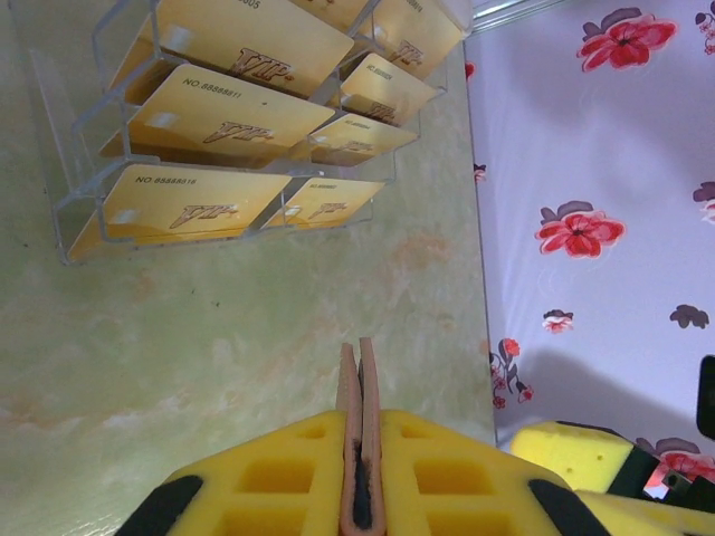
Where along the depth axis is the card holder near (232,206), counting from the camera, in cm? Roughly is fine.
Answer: 20 cm
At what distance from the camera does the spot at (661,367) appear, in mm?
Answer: 605 mm
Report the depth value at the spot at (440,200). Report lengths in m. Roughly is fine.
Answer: 0.54 m
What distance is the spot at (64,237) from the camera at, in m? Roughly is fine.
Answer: 0.17 m
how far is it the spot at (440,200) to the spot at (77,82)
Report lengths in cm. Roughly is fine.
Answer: 42 cm
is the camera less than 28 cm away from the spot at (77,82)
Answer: Yep
